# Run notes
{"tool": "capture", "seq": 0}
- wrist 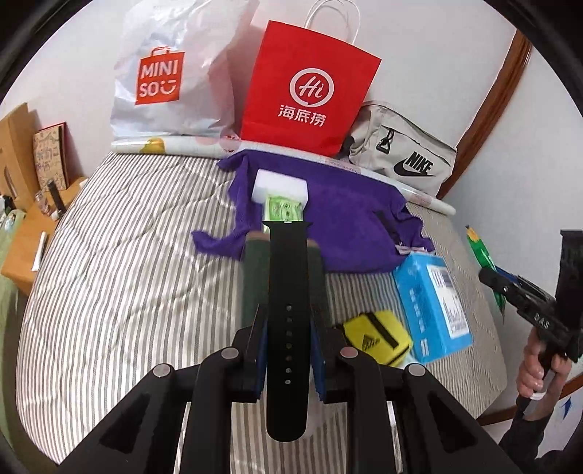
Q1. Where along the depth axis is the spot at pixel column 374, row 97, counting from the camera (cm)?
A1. 45.1 centimeters.

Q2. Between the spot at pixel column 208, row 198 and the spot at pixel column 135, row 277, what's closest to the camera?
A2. The spot at pixel column 135, row 277, I think.

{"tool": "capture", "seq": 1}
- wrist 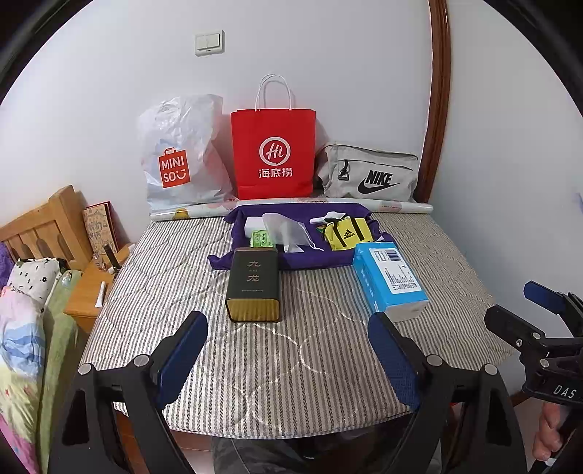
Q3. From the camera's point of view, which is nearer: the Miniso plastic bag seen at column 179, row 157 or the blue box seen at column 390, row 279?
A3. the blue box

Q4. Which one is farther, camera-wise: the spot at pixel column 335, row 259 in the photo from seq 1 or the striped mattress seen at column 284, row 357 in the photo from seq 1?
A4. I'd go with the spot at pixel column 335, row 259 in the photo from seq 1.

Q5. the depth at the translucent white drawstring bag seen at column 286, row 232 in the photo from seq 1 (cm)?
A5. It's 48.6 centimeters away.

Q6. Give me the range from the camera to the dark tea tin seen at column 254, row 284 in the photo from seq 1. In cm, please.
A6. About 32.8 centimeters from the camera.

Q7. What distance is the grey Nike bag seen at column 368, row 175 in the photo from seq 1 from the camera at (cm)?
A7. Estimated at 60.7 centimeters.

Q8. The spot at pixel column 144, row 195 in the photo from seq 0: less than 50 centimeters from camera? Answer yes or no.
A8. Yes.

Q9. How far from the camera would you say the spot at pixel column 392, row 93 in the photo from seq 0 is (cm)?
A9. Depth: 43.9 centimeters.

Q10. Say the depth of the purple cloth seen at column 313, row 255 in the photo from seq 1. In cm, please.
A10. About 42.8 centimeters.

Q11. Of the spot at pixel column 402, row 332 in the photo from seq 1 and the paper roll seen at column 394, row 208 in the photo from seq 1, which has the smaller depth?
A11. It looks like the spot at pixel column 402, row 332 in the photo from seq 1 is nearer.

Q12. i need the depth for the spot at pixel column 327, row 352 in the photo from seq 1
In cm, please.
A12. It's roughly 30.9 centimeters from the lens.

